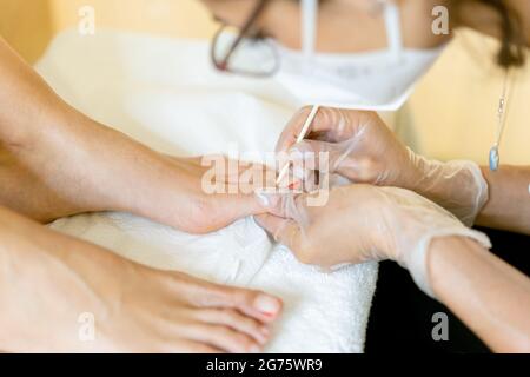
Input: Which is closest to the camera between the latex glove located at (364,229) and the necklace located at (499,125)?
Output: the latex glove
